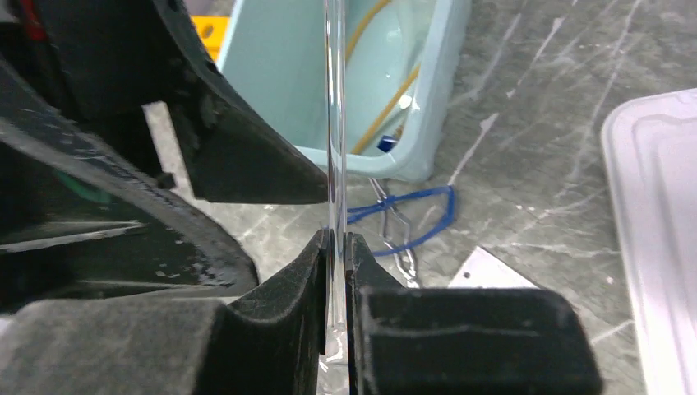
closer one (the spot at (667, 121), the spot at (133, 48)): The spot at (133, 48)
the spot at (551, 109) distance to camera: 34.3 cm
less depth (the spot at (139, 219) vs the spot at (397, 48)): The spot at (139, 219)
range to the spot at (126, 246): 10.6 cm
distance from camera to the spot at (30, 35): 11.9 cm
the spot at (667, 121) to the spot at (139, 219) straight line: 37.7 cm
